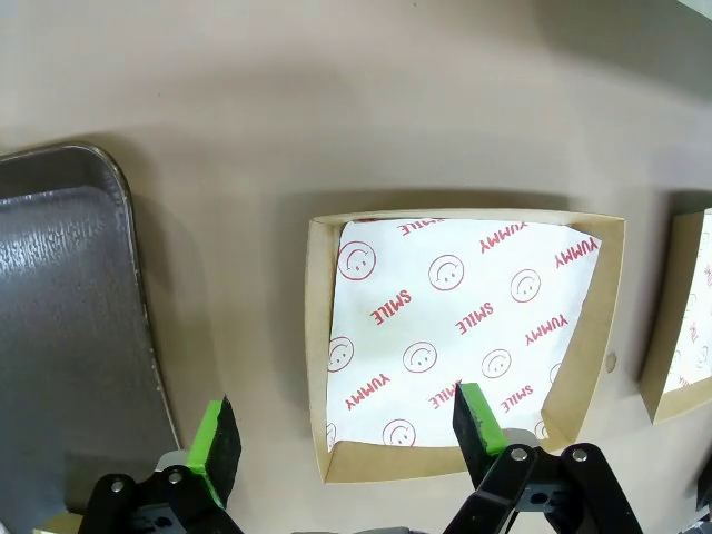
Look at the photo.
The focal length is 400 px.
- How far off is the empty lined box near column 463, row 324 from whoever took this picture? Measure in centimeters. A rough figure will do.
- 19 centimeters.
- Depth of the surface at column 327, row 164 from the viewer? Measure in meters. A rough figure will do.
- 0.17 meters.
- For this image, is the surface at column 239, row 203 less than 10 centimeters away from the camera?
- No.
